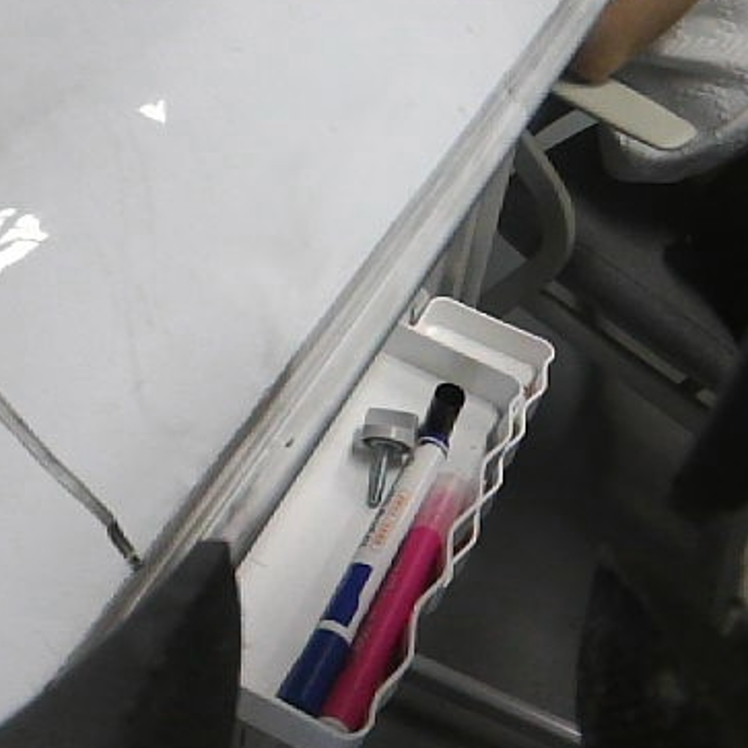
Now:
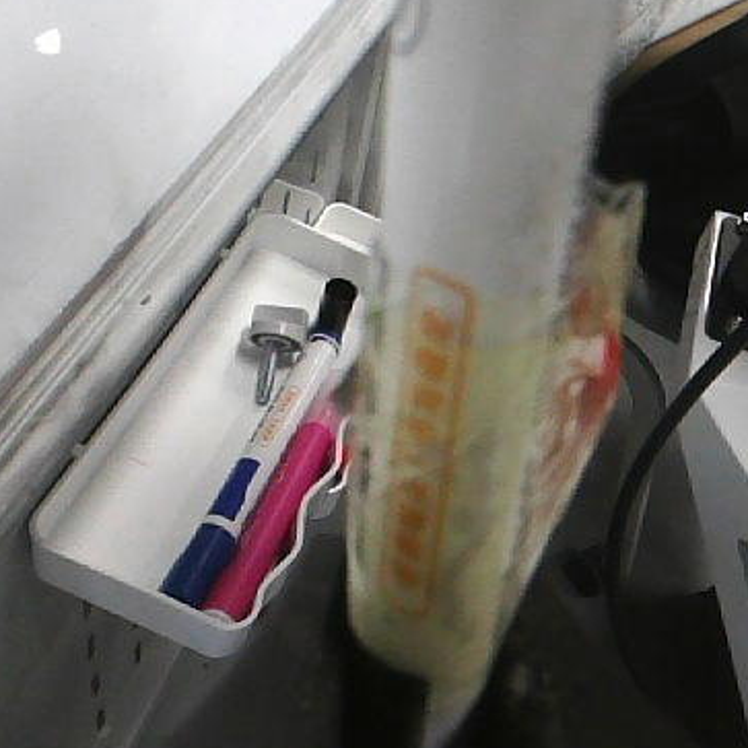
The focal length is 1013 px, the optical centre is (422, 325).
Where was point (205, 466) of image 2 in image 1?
[319, 569]
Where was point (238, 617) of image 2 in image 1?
[353, 726]
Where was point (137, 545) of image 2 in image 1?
[255, 648]
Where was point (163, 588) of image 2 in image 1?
[281, 694]
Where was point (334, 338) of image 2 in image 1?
[442, 442]
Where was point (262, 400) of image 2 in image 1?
[373, 502]
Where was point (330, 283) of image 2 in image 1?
[441, 387]
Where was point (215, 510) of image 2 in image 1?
[329, 615]
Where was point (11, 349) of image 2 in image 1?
[173, 497]
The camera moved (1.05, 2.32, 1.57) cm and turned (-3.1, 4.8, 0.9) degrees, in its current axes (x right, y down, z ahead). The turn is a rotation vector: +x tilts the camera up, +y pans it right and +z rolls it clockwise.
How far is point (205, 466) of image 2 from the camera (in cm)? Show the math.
Same point in image 1: (319, 569)
Lens distortion: small
Without the rotation = (319, 569) rotated by (3.1, -4.8, -0.9) degrees = (237, 516)
Disparity in y = 516 - 466 = 50 px
Pixels from centre = 516 - 325 = 191 px
Depth = (focal length * move down - pixels from centre * move ahead) / disparity = (1013 * 2.32 - 191 * 1.57) / 50 = (2350.16 - 299.87) / 50 = 2050.29 / 50 = 41.0 cm
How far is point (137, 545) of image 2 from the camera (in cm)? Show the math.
Same point in image 1: (255, 648)
Lens distortion: small
Without the rotation = (255, 648) rotated by (3.1, -4.8, -0.9) degrees = (174, 597)
Disparity in y = 597 - 545 = 52 px
Pixels from centre = 597 - 325 = 272 px
Depth = (focal length * move down - pixels from centre * move ahead) / disparity = (1013 * 2.32 - 272 * 1.57) / 52 = (2350.16 - 427.04) / 52 = 1923.12 / 52 = 37.0 cm
